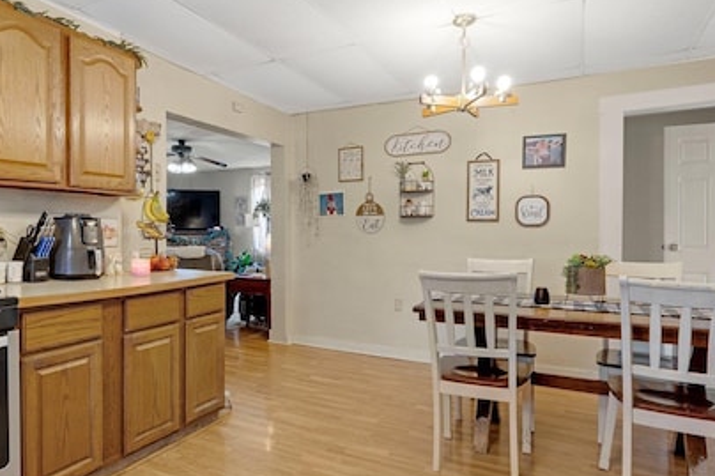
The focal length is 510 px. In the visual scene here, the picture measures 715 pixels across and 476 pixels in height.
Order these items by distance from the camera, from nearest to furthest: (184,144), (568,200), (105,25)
(105,25), (568,200), (184,144)

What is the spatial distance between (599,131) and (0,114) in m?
4.01

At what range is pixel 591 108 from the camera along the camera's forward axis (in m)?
4.28

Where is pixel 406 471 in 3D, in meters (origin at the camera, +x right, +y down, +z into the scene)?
(0.22, 1.13, 2.50)

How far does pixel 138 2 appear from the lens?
268cm

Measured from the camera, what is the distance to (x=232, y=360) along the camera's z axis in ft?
14.7

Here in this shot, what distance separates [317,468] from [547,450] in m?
1.25

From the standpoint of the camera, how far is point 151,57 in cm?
339

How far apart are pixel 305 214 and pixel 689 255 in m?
3.32

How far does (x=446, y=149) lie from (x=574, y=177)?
3.35 ft

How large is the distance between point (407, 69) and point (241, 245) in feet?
18.2

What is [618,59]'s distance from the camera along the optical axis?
3.96m

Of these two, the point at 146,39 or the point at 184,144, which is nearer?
the point at 146,39

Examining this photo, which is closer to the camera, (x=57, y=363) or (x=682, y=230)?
(x=57, y=363)

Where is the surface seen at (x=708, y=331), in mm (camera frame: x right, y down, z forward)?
(1392, 385, 2302)

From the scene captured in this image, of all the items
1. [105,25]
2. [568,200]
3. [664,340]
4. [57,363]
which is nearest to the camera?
[57,363]

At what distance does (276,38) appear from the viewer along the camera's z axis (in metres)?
3.28

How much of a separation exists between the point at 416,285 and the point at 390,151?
1268 millimetres

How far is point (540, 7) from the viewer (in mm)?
3056

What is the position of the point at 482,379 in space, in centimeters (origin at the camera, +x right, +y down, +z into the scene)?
(57, 68, 253)

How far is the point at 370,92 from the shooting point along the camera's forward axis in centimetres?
462

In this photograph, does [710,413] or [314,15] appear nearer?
[710,413]

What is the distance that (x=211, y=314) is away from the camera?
2902 millimetres
